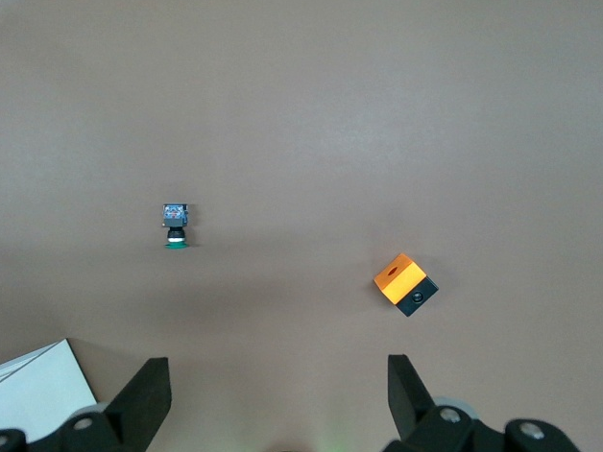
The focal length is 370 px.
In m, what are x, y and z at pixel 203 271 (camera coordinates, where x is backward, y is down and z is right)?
(-0.680, 0.083, -0.180)

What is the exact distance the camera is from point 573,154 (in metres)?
0.641

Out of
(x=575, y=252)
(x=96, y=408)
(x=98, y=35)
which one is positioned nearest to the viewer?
(x=96, y=408)

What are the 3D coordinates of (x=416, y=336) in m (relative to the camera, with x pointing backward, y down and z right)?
(-0.694, 0.208, 0.215)

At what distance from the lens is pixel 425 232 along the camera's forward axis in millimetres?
665

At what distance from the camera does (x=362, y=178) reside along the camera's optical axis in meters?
0.653

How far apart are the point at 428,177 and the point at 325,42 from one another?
290 mm

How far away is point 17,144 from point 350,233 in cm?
60.9

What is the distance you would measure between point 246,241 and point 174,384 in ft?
1.040

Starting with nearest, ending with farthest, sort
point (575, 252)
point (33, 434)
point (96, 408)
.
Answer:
point (96, 408) → point (33, 434) → point (575, 252)

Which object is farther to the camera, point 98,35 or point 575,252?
point 575,252

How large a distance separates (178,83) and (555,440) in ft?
2.218

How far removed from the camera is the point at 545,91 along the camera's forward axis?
0.628m

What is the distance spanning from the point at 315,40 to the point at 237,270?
420 mm

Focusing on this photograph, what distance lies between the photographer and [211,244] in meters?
0.673

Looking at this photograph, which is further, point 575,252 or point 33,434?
point 575,252

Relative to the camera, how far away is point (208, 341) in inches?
27.54

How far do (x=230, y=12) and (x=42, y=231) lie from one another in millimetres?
512

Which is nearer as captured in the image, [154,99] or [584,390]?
[154,99]

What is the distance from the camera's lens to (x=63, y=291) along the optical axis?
688mm

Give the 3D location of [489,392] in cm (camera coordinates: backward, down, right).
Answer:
(-70.8, 32.3, 36.3)

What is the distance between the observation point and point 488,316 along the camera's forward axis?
2.250 feet

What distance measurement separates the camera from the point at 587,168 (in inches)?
25.36
